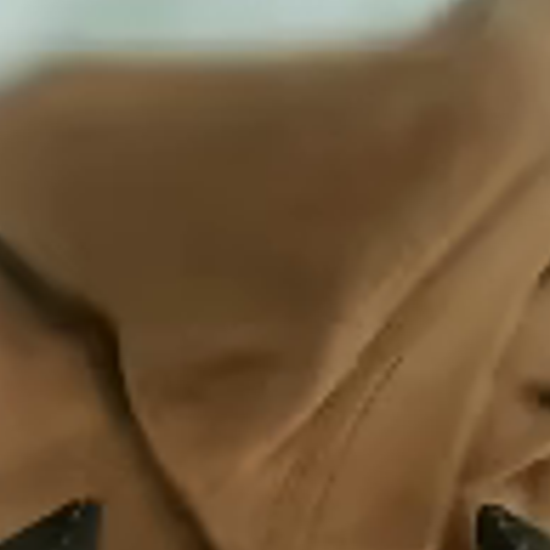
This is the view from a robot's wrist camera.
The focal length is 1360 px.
the spot at (82, 14) depth value ... 0.24 meters.
the spot at (93, 297) camera depth ... 0.26 meters.
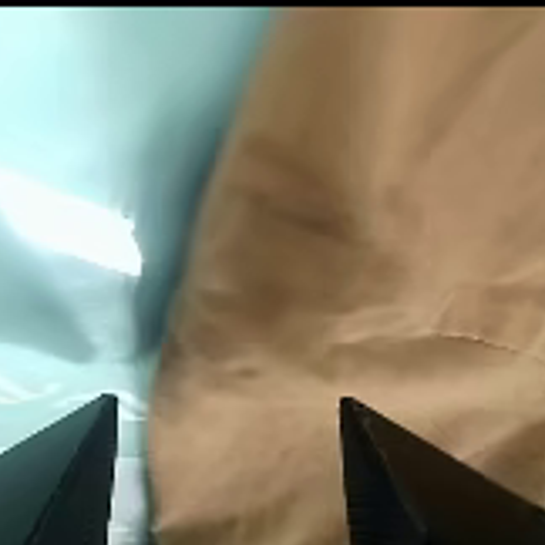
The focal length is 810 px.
the spot at (311, 112) depth value ... 0.15 meters.
the spot at (539, 126) camera depth ... 0.18 meters.
